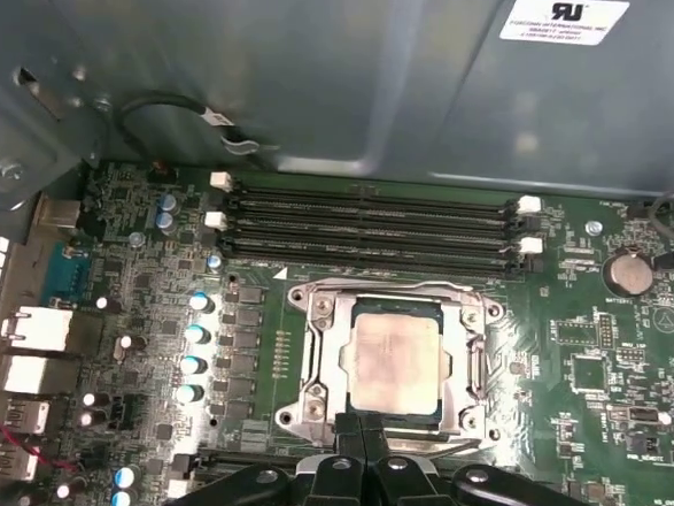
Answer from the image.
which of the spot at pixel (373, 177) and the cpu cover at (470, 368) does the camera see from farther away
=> spot at pixel (373, 177)
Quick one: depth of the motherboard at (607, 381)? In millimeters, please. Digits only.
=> 212
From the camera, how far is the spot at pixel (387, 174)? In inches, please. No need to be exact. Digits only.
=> 9
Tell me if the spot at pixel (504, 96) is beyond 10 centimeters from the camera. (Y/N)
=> Y
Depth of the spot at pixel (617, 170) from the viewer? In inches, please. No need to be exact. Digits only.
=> 8
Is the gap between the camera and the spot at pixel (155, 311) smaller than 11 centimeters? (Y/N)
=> N
